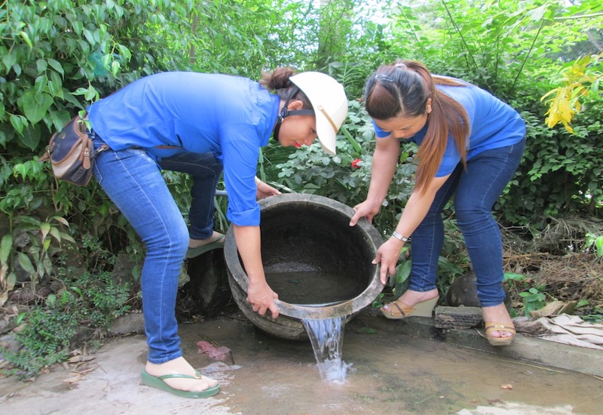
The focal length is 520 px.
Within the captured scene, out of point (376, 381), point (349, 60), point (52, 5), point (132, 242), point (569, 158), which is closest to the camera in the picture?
point (52, 5)

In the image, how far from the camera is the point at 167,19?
2756mm

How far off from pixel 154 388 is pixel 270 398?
52cm

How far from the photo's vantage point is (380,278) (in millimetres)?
2684

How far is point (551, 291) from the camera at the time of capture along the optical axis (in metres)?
3.62

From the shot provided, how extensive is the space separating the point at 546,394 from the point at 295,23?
12.8ft

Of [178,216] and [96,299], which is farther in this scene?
[96,299]

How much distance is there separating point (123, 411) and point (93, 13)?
1709 mm

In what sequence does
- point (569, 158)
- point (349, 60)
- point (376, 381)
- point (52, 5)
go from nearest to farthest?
point (52, 5), point (376, 381), point (569, 158), point (349, 60)

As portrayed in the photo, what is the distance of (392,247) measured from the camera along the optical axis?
2.64 meters

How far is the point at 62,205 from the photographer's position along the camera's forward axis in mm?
2738

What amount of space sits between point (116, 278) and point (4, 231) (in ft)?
2.15

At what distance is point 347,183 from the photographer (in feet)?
11.6

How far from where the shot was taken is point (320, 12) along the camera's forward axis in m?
5.12

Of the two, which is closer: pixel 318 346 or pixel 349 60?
pixel 318 346

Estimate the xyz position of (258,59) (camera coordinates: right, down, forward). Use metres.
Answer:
(-0.36, -1.23, 4.28)

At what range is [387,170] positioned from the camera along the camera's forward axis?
114 inches

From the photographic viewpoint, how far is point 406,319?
3150 mm

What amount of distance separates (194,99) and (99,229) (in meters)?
1.23

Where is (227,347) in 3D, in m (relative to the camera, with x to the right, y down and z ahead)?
(-0.41, 0.78, 2.87)

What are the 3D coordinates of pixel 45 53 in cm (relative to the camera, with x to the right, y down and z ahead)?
(-114, -69, 230)

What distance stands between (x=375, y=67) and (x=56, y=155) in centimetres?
328
